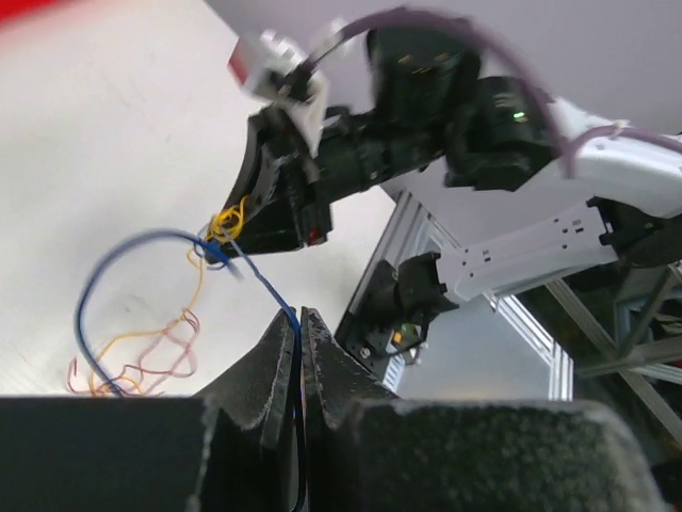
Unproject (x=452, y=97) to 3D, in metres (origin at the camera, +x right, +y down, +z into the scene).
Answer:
(0.076, -0.109, 0.325)

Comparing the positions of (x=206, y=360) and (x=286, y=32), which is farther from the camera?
(x=286, y=32)

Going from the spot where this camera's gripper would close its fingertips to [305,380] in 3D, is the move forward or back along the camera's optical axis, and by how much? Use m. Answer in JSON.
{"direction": "back", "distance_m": 0.060}

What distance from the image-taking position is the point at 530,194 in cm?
85.8

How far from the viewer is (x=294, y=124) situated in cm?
30.4

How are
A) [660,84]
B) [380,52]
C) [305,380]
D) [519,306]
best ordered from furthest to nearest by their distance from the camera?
[519,306]
[660,84]
[380,52]
[305,380]

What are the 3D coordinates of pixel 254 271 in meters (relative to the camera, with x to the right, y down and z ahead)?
(-0.111, 0.020, 0.582)

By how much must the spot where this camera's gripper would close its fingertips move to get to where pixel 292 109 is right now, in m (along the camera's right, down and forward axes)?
(-0.019, -0.113, 0.147)

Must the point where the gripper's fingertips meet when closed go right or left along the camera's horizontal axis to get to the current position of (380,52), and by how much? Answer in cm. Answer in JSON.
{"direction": "right", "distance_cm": 3.7}

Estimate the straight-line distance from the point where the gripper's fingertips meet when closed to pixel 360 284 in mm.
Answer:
586

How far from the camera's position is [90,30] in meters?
0.574

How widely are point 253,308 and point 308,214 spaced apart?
26.3 centimetres

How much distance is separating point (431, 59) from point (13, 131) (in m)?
0.435

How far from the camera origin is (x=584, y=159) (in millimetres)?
361

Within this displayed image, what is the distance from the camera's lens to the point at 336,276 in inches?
27.55

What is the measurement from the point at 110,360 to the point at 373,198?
1.749 ft

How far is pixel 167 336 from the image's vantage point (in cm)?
48.9

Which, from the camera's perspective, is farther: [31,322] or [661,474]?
[661,474]

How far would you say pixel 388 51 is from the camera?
29.2 cm

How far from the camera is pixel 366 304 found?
0.708 m

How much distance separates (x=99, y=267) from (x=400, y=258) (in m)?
0.504

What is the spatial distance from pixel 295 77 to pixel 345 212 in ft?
1.665

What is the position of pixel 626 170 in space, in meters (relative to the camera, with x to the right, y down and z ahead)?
(0.224, -0.068, 0.379)

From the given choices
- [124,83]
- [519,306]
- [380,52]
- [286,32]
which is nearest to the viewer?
[380,52]

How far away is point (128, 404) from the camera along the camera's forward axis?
0.107ft

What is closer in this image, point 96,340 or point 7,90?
point 96,340

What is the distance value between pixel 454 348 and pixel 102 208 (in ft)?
2.005
